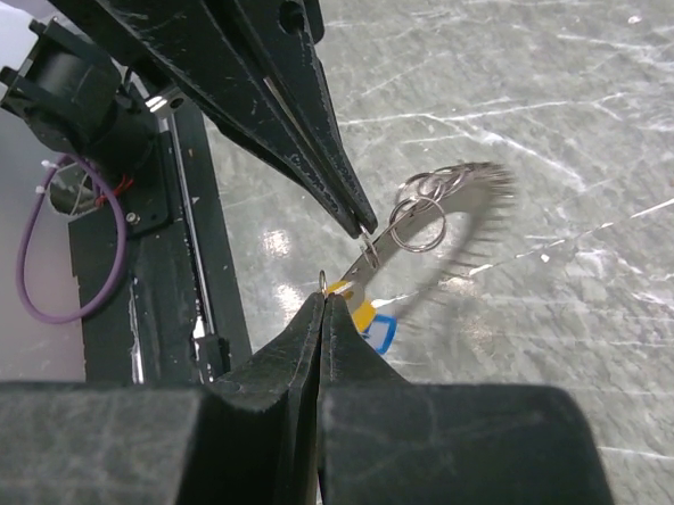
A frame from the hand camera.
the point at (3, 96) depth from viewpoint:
13.7in
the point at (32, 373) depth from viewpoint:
16.6in
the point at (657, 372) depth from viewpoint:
12.3in
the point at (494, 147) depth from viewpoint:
15.8in
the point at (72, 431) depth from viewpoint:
1.3in
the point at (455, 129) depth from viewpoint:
16.4in
